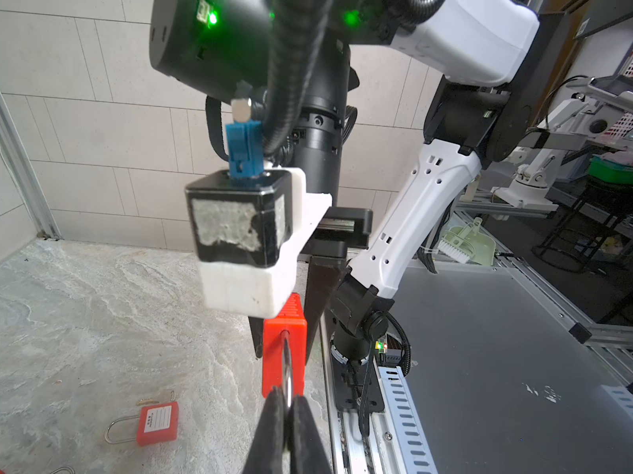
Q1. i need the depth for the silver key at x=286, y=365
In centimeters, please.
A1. 10.0 centimeters

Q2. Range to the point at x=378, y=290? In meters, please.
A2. 0.367 meters

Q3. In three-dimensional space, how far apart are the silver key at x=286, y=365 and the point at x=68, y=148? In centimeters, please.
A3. 77.5 centimeters

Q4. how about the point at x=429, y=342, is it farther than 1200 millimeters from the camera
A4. no

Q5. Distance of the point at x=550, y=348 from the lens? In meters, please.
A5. 0.565 meters

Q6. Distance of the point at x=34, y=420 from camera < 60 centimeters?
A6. yes

